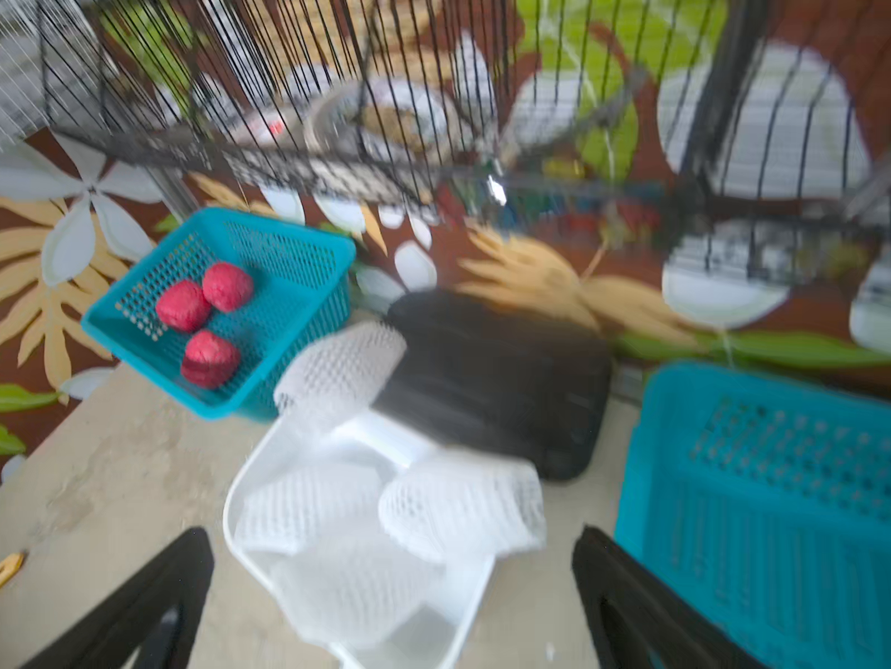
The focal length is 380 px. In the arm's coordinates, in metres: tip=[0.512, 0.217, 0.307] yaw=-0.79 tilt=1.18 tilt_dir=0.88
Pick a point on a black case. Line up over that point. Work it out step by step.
Black case: pixel (498, 382)
Where the gripper would land: (465, 630)
Offset right in the image: about 0.054 m
Offset up in the image: about 0.179 m
Image right, in the arm's axes = (cos(yaw), sin(yaw)) = (cos(-0.79), sin(-0.79)) = (0.704, -0.710)
Image up, in the arm's axes = (-sin(yaw), cos(yaw)) = (0.710, 0.704)
Move = offset right * image right + offset up * image up = 0.054 * (0.704, -0.710) + 0.179 * (0.710, 0.704) = (0.165, 0.088) m
Target = tip + move = (0.512, 0.217) + (0.165, 0.088) = (0.677, 0.305) m
Distance to move = sqrt(0.165^2 + 0.088^2) = 0.187 m
Already lined up (within 0.02 m)? 0.187 >= 0.02, so no
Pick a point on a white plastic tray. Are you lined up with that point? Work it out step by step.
White plastic tray: pixel (372, 440)
Where the gripper would land: (465, 630)
Offset right in the image: about -0.087 m
Offset up in the image: about 0.164 m
Image right, in the arm's axes = (cos(yaw), sin(yaw)) = (cos(-0.79), sin(-0.79)) = (0.704, -0.710)
Image up, in the arm's axes = (-sin(yaw), cos(yaw)) = (0.710, 0.704)
Move = offset right * image right + offset up * image up = -0.087 * (0.704, -0.710) + 0.164 * (0.710, 0.704) = (0.055, 0.177) m
Target = tip + move = (0.512, 0.217) + (0.055, 0.177) = (0.567, 0.394) m
Distance to move = sqrt(0.055^2 + 0.177^2) = 0.185 m
Lined up (within 0.02 m)? 0.185 >= 0.02, so no
